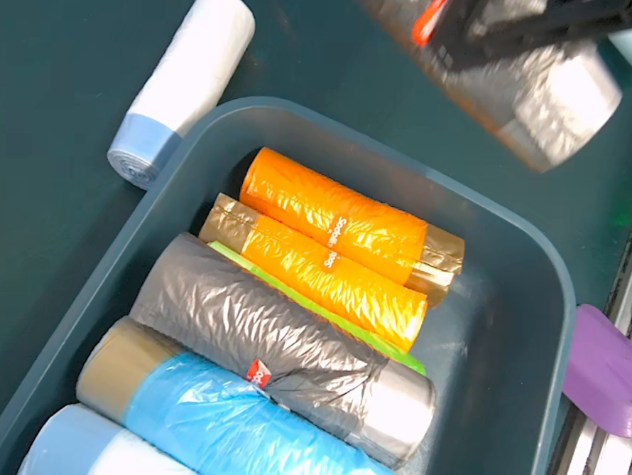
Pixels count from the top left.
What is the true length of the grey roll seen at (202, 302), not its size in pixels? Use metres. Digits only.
0.150
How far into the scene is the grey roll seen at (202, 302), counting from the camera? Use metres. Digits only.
0.225
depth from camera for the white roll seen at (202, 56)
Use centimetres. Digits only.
33.6
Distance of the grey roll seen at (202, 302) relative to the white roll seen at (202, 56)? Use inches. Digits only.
7.5
